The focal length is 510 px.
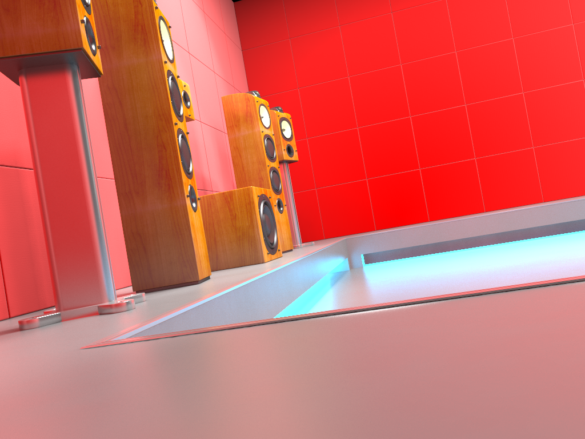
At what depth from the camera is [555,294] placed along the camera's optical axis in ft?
1.82

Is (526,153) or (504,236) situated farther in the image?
(526,153)

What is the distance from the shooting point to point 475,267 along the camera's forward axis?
2845mm

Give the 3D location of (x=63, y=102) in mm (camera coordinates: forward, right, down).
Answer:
(1280, -580, -295)

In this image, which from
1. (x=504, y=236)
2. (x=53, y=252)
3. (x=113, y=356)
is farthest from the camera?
(x=504, y=236)

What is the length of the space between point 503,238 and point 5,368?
3.92 metres

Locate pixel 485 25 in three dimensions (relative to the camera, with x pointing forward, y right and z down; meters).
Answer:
(4.60, 1.76, -1.76)

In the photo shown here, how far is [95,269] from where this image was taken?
1.27 meters

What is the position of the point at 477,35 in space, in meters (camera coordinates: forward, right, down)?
(4.61, 1.68, -1.67)

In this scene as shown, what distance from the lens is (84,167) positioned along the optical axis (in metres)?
1.28

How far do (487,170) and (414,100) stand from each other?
0.92 m

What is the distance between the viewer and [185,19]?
366cm

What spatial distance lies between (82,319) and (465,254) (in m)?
3.04

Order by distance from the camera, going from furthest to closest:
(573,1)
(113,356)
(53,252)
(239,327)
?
1. (573,1)
2. (53,252)
3. (239,327)
4. (113,356)

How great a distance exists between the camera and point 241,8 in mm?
5078

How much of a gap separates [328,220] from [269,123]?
6.01 ft

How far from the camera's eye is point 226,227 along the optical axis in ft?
7.76

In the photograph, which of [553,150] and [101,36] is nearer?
[101,36]

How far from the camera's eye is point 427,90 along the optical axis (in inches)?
185

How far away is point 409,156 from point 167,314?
13.4ft

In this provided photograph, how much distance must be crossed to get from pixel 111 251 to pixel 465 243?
2.87 m

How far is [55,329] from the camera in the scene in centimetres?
107

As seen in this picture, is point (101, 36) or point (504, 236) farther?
point (504, 236)
